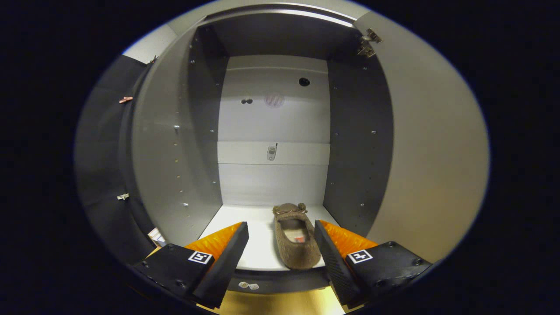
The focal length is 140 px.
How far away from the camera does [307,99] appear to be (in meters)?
0.41

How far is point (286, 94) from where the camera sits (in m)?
0.41

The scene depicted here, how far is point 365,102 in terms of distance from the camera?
22.8 centimetres

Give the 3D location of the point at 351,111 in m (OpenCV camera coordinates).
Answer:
(0.162, -0.140, 0.293)

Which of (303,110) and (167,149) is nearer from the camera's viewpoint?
(167,149)

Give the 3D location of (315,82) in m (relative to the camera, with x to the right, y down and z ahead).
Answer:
(0.109, -0.314, 0.405)

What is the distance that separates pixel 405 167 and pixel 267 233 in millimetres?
318

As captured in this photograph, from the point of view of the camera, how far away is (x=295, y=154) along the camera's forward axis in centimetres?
43.9

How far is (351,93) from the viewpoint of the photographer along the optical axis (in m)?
0.28

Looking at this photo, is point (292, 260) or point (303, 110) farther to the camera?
point (303, 110)

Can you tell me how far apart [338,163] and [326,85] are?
0.31 metres

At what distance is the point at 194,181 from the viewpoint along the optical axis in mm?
269

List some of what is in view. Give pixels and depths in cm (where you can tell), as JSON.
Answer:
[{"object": "hinge", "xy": [365, 44]}, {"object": "brown fuzzy slipper", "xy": [296, 238]}, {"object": "white bottom shelf", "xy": [258, 245], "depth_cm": 25.5}, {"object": "pale cross rail", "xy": [273, 153], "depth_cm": 43.3}, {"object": "shoe cabinet", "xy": [273, 175], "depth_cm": 44.6}]

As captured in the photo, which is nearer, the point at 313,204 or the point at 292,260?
the point at 292,260

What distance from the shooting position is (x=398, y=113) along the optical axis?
147 mm

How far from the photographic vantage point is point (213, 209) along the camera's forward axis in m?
0.36

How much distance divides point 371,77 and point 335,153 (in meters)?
0.26

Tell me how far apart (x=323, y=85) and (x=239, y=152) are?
1.245 feet
